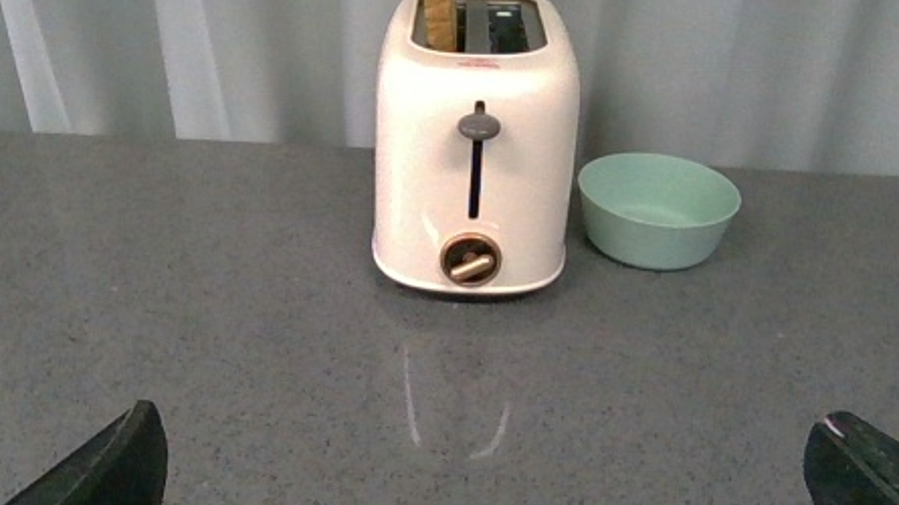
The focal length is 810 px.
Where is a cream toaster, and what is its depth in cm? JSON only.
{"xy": [477, 124], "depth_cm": 46.0}
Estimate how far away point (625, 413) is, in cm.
46.5
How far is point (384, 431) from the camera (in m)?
0.451
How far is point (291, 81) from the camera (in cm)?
76.3
